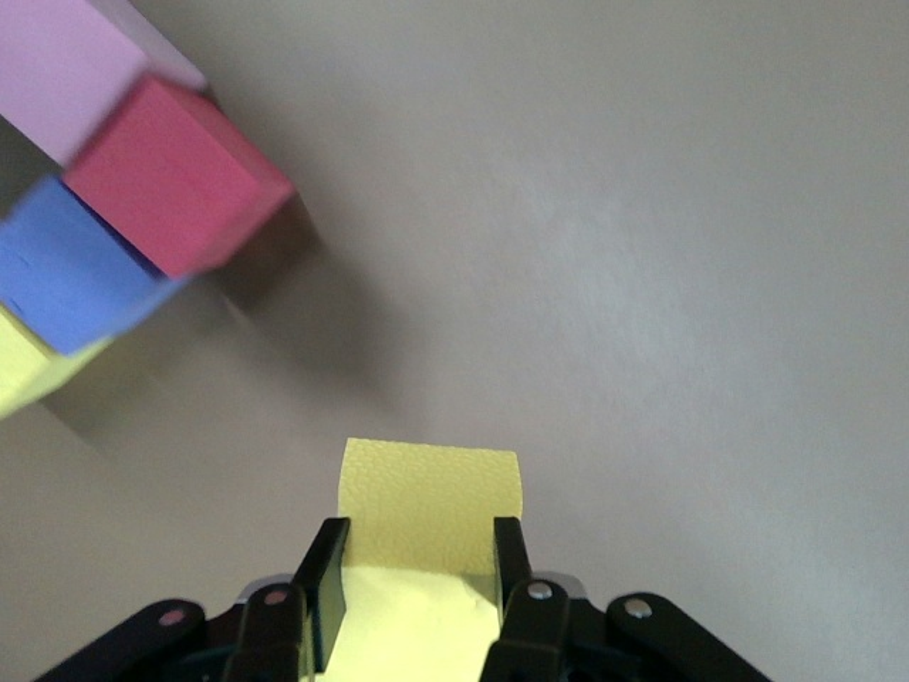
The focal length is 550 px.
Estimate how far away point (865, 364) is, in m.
0.330
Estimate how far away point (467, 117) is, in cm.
28.3
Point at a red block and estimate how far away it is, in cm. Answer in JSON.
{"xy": [178, 181], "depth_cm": 23.2}
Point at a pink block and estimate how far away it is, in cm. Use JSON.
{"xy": [74, 56], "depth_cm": 21.5}
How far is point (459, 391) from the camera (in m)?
0.326
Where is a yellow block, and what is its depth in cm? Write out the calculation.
Location: (421, 505)
Edges: (340, 501), (518, 515)
Size in the image = √((518 − 340)² + (515 − 501)²) = 179 px
True size ≈ 5.3 cm
Depth = focal length × true size ÷ size in the image = 550 × 5.3 ÷ 179 = 16.3 cm
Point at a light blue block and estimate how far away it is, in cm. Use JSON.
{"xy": [80, 287], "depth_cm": 24.4}
